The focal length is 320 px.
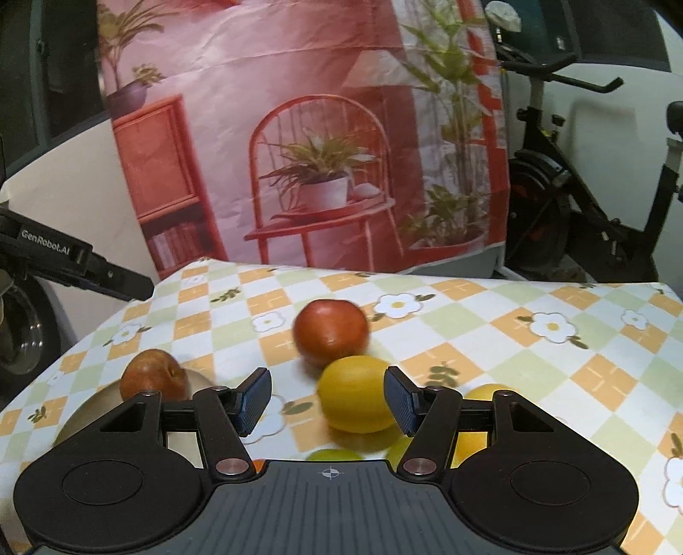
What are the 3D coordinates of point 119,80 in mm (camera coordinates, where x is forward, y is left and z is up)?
(545, 541, 569)

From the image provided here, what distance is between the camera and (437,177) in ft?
3.073

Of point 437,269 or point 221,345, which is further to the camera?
point 437,269

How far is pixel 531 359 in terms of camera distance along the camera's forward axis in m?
0.241

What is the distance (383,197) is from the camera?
920 millimetres

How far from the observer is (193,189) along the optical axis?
0.747 metres

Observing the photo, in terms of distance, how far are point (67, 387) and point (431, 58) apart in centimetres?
118.7

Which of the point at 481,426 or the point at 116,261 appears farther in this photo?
the point at 116,261

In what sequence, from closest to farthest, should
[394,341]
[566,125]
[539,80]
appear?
[394,341] < [539,80] < [566,125]

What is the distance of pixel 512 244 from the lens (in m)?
1.164

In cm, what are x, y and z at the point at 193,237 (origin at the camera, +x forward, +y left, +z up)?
(80.1, 36.4, 16.7)

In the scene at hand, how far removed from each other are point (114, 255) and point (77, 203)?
0.883 feet

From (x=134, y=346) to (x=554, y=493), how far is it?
0.461m

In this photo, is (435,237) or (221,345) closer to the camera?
(221,345)

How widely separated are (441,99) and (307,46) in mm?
450

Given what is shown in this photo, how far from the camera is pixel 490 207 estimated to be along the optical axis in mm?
1034

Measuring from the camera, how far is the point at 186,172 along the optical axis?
0.722 m

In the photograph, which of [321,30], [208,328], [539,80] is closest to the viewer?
[208,328]

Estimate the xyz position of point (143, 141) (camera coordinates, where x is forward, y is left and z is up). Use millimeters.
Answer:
(647, 473, 404)

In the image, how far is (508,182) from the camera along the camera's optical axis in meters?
1.003

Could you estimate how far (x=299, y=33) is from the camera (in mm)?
631

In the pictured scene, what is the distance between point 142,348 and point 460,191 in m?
1.023

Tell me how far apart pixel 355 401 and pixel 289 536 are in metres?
0.154
